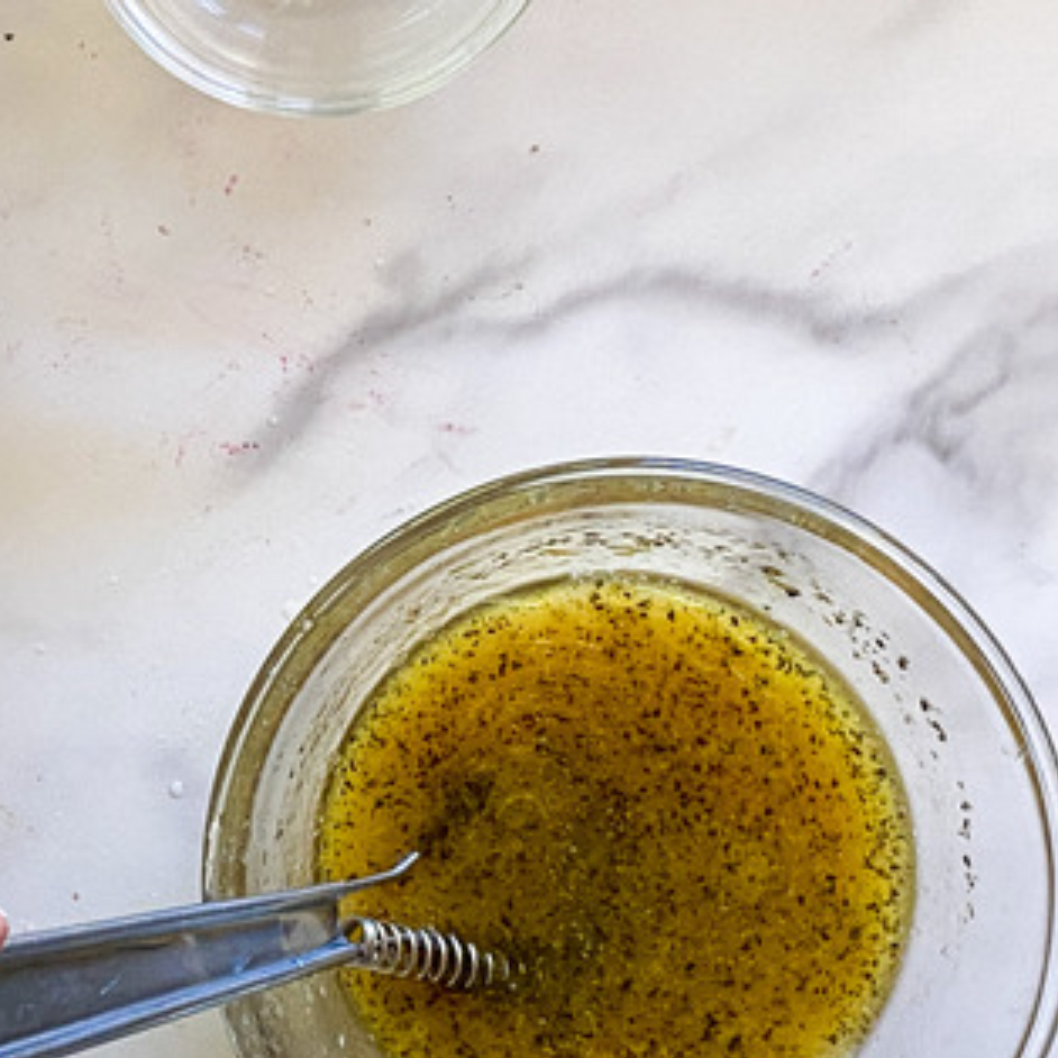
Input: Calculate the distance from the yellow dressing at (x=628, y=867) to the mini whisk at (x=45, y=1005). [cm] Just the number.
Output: 11.6
